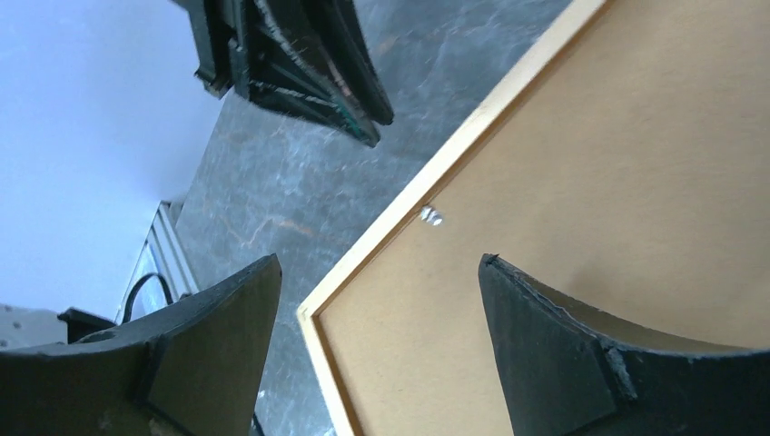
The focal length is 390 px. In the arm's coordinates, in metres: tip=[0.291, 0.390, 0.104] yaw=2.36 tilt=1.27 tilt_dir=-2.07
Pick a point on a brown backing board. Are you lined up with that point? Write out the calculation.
Brown backing board: pixel (610, 191)
Going straight down, the gripper lands at: (483, 283)
Error right in the picture ≈ 0.067 m
Error up in the picture ≈ 0.035 m
Picture right, in the arm's axes = (cos(yaw), sin(yaw)) = (cos(2.36), sin(2.36)) = (-0.710, 0.704)
Picture up, in the arm's axes = (-sin(yaw), cos(yaw)) = (-0.704, -0.710)
Move = error right × picture right + error up × picture up = 0.067 × (-0.710, 0.704) + 0.035 × (-0.704, -0.710) = (-0.072, 0.022) m
Target = tip + move = (0.291, 0.390) + (-0.072, 0.022) = (0.219, 0.412) m
Length of the move = √((-0.072)² + 0.022²) = 0.075 m
Lined up (within 0.02 m)? 0.075 ≥ 0.02, so no
